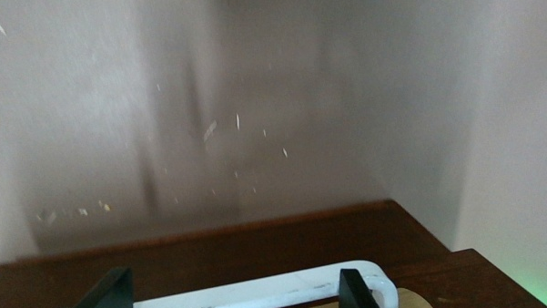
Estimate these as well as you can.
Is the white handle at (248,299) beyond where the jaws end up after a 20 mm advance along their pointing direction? no
